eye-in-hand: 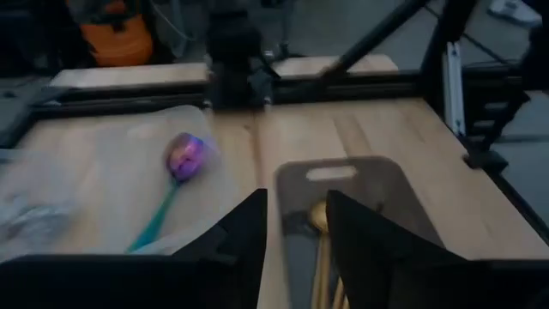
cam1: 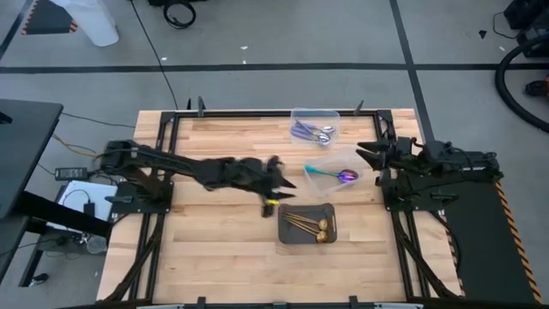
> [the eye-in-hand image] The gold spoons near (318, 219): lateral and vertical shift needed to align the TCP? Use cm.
4.0 cm right, then 12.8 cm down
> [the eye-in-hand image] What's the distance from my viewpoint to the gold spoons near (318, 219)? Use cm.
33.4 cm
